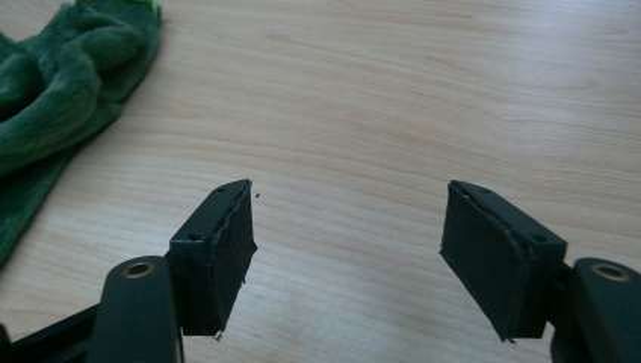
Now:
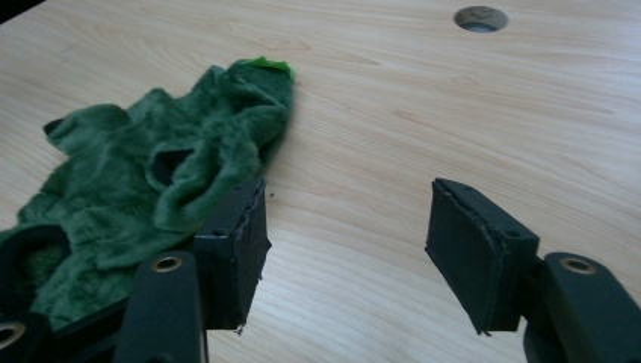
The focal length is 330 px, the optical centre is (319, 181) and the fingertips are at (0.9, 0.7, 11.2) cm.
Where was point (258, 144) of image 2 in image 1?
[94, 58]
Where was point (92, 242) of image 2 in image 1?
out of view
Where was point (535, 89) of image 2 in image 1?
[406, 5]
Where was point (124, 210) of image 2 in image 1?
out of view
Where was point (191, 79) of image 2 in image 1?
[42, 25]
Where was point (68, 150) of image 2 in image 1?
out of view
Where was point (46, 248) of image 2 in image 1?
out of view
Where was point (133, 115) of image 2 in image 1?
out of view
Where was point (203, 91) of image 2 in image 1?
[51, 30]
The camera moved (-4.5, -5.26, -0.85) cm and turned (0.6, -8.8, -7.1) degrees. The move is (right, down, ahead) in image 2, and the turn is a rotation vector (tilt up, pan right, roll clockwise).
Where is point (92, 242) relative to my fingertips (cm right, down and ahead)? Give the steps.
Same point in image 1: out of view, so can't triangulate
Estimated depth ≈ 18.2 cm
Right of the camera ≈ -12.7 cm
Down from the camera ≈ 3.4 cm
Offset = (right, down, depth) − fingertips = (-12.7, 3.4, 18.2) − (0.9, 0.7, 11.2) = (-13.6, 2.7, 7.0) cm
Is that point where the fingertips would close? no
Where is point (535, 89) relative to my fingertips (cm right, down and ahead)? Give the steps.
Same point in image 1: (406, 5)
Lens distortion: small
With the camera's turn undone = (406, 5) rotated by (-0.6, 8.8, 7.1) degrees = (485, 15)
Shift in y = 15 − 89 = -74 px
Pixels from centre = 15 − 181 = -166 px
Depth = (focal length × move down − pixels from centre × move ahead) / shift = (330 × (-5.26) − (-166) × (-0.85)) / (-74) = (-1735.8 − 141.1) / (-74) = -1876.9 / (-74) = 25.4 cm
Right of the camera ≈ 16.8 cm
Down from the camera ≈ -7.1 cm
Offset = (right, down, depth) − fingertips = (16.8, -7.1, 25.4) − (0.9, 0.7, 11.2) = (15.9, -7.8, 14.2) cm
Is that point where the fingertips would close? no
